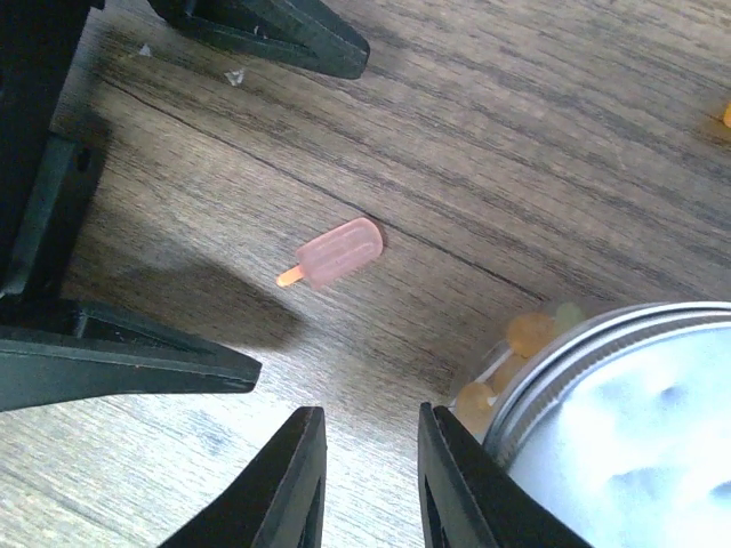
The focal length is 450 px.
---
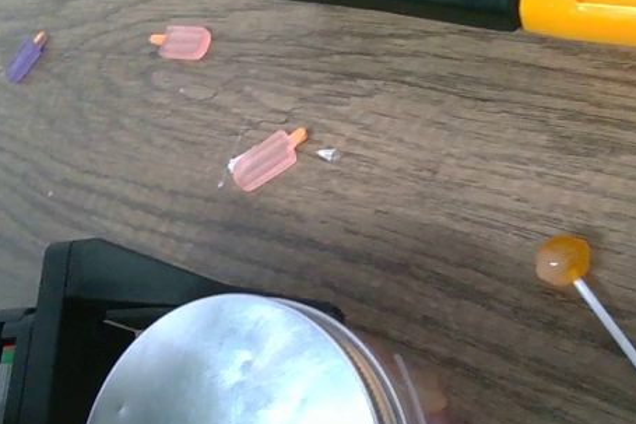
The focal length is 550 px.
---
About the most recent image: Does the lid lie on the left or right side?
Left
